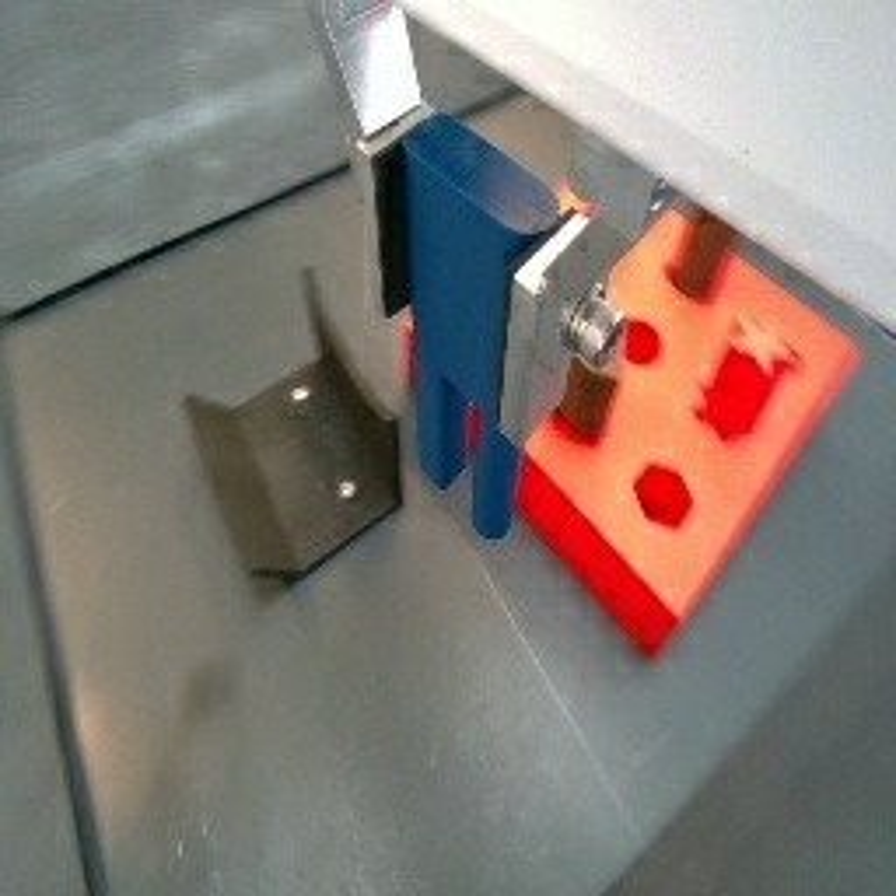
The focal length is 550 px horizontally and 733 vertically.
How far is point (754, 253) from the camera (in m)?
0.50
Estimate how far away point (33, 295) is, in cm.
45.9
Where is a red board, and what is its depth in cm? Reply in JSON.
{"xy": [719, 393], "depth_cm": 33.6}
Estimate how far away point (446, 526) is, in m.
0.38
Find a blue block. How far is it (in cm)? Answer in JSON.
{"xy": [474, 211], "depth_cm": 11.5}
